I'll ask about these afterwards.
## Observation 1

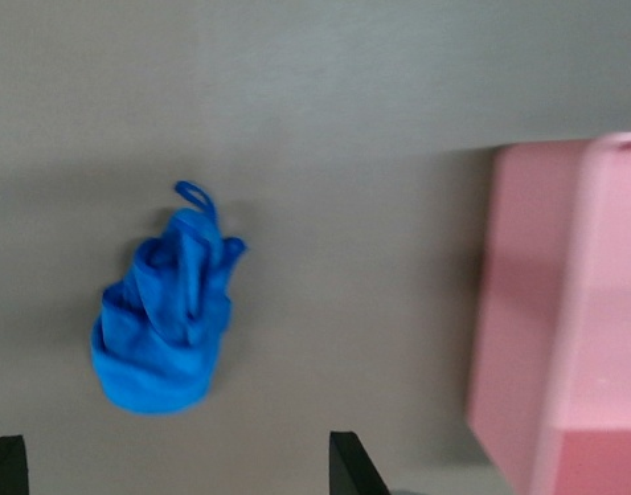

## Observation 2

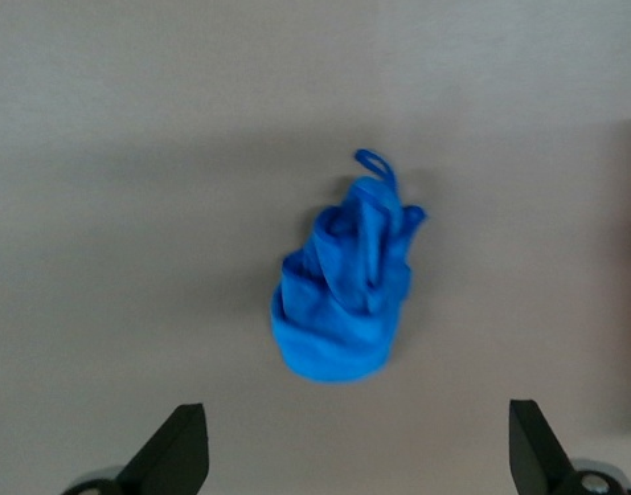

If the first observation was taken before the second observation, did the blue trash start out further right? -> no
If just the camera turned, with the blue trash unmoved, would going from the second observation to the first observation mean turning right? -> yes
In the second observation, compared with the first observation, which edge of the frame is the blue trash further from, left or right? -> left
